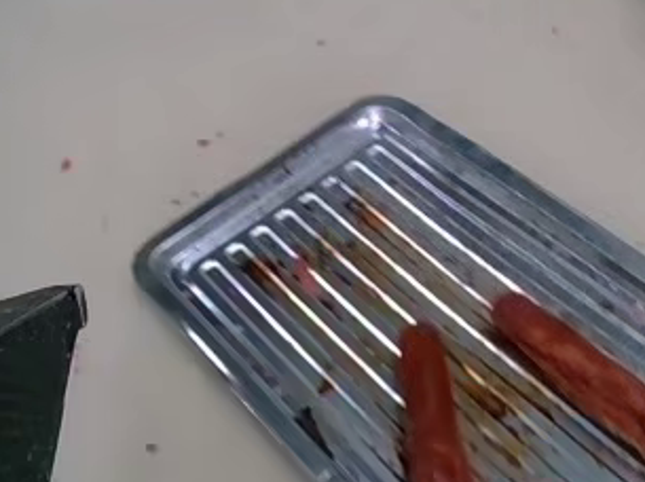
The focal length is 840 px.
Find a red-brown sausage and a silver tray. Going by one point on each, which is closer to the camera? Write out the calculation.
Red-brown sausage: pixel (440, 474), depth ≈ 25.1 cm
Silver tray: pixel (383, 225), depth ≈ 32.7 cm
Comparison: 25.1 < 32.7
Answer: red-brown sausage
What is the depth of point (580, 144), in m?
0.344
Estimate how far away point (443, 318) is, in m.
0.299
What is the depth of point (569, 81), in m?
0.368
